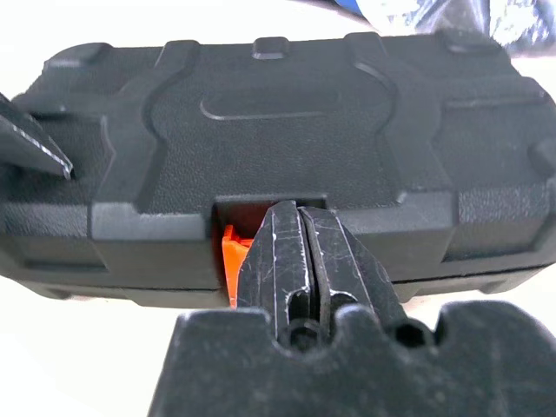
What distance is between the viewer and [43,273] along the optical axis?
0.427 ft

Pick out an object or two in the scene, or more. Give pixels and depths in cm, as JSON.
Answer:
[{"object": "orange latch", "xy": [229, 251], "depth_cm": 12.0}]

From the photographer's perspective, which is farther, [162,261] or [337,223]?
[162,261]

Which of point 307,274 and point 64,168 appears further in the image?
point 64,168

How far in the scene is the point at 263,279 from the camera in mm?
67

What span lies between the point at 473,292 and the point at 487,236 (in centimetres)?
5.0

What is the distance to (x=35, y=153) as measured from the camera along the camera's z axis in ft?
0.387

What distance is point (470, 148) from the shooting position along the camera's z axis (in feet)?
0.432

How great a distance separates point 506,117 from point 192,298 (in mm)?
152

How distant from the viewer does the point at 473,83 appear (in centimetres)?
15.8

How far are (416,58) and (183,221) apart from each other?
5.69 inches

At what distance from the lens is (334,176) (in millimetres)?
121

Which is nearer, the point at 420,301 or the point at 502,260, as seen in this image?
the point at 502,260

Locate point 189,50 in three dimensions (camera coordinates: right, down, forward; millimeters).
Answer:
(-44, -83, 181)

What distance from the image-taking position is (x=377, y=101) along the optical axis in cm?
15.3

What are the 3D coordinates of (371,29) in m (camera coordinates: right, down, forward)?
(0.087, -0.160, 0.306)

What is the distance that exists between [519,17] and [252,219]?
0.289 m

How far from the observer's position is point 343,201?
11.3cm
